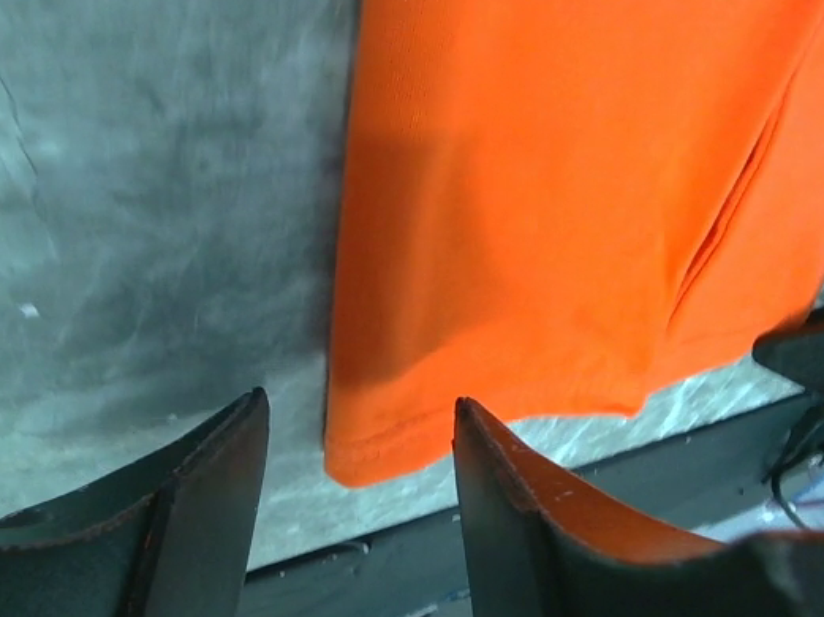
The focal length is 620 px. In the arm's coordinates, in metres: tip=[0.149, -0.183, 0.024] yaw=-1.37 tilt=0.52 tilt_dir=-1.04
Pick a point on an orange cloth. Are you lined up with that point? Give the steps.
Orange cloth: at (619, 157)
Where the gripper would land: (342, 382)
Error right in the picture ≈ 0.076 m
Error up in the picture ≈ 0.045 m
Picture right, in the arm's axes = (cos(yaw), sin(yaw)) = (cos(-1.37), sin(-1.37)) = (0.199, -0.980)
Picture up, in the arm's axes = (-sin(yaw), cos(yaw)) = (0.980, 0.199)
Move = error right × picture right + error up × picture up = 0.076 × (0.199, -0.980) + 0.045 × (0.980, 0.199) = (0.059, -0.066) m
New position = tip + move = (0.149, -0.183) + (0.059, -0.066) = (0.208, -0.249) m
Length of the move = √(0.059² + (-0.066)²) = 0.089 m
Lined up (within 0.02 m)? 0.089 ≥ 0.02, so no
